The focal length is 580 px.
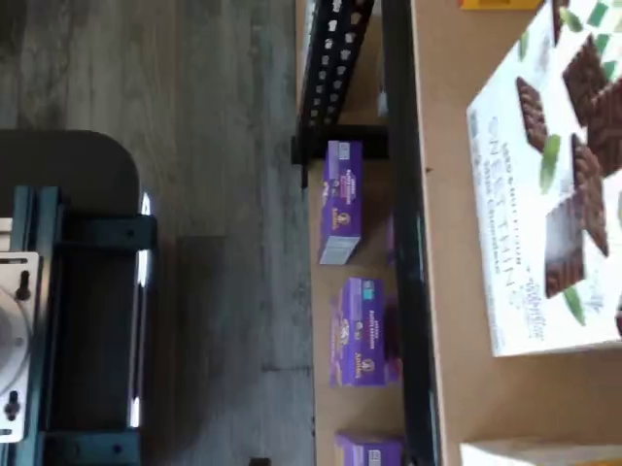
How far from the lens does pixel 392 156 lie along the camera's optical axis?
396 millimetres

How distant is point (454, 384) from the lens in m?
0.30

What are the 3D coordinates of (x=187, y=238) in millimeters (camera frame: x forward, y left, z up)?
(1067, 241, 10)

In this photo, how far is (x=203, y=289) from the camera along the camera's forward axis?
1.05 m

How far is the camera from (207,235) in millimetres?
1073

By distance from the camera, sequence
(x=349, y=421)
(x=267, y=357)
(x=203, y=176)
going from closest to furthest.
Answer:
1. (x=349, y=421)
2. (x=267, y=357)
3. (x=203, y=176)

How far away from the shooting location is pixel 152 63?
45.34 inches

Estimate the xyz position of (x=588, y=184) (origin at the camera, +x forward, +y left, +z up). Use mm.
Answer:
(215, -98, 21)

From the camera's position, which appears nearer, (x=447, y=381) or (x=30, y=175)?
(x=447, y=381)

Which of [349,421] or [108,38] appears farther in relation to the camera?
[108,38]

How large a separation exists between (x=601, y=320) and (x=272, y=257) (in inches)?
34.74

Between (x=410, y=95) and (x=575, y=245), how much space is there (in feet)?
0.56

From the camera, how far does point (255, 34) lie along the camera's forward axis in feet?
3.91

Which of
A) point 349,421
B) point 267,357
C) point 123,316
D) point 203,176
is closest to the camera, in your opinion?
point 123,316

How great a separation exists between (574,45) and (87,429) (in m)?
0.59

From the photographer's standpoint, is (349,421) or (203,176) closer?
(349,421)

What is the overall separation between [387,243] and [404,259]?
0.66 metres

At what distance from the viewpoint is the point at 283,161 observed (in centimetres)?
112.4

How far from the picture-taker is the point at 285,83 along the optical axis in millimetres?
1169

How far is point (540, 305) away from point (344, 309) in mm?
574

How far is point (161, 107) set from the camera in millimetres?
1130

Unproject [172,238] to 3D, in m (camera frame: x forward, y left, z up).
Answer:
(1.065, 0.267, 0.010)

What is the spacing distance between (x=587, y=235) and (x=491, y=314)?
4.09 inches
